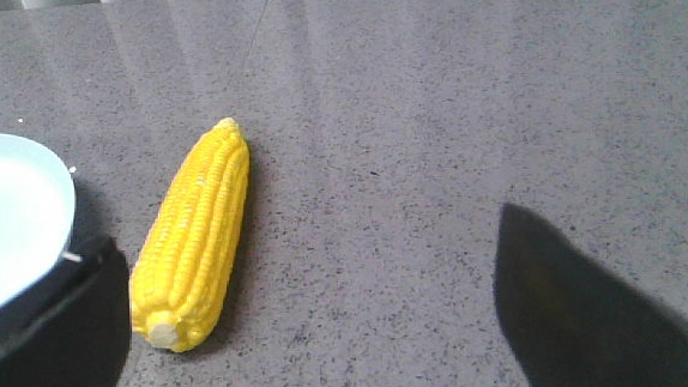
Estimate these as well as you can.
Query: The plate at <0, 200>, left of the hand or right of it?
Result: Left, judging by the image.
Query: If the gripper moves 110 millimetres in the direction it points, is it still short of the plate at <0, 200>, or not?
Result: yes
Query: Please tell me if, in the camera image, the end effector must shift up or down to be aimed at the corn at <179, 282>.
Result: Down, in the camera frame.
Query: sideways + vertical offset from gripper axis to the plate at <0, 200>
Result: Shift 222 millimetres left and 137 millimetres down.
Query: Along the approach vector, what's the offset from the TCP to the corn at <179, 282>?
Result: 142 millimetres forward.
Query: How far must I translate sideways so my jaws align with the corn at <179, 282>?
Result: It comes to 65 millimetres left.
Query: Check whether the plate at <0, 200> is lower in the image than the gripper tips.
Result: No.
